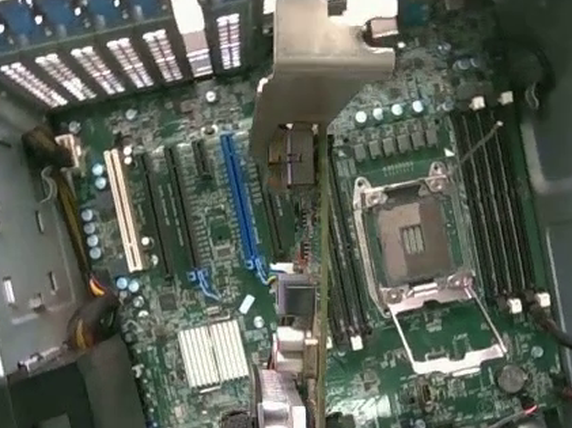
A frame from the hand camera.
Operator: Estimate the camera's range to the empty processor socket near (413, 239). [meters]
Robot: 0.385
Operator: For my lab report, what is the width of the small ribbed heat sink near (212, 355)? [meters]
Robot: 0.044
Operator: Which is the more distant of the gpu near (303, 307) and the small ribbed heat sink near (212, 355)?
Robot: small ribbed heat sink
